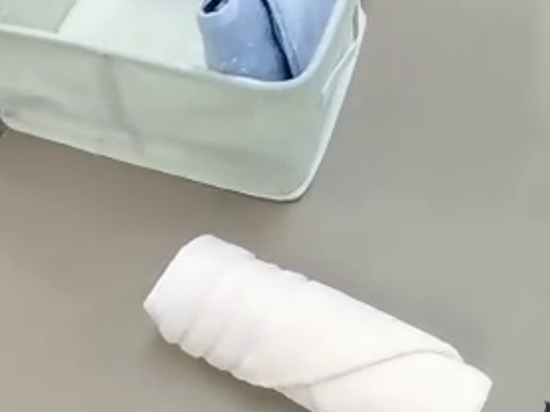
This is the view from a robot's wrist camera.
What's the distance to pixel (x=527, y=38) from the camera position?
~25.3 inches
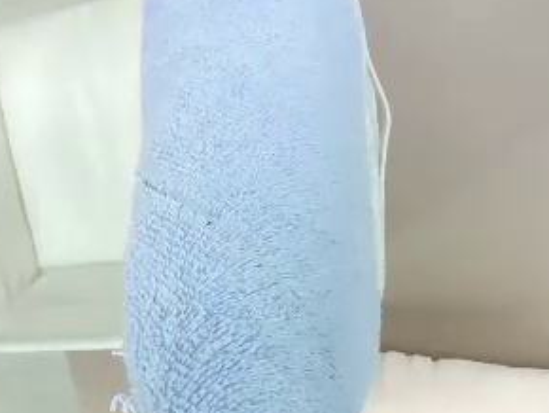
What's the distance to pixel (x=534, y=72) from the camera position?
~17.6 inches
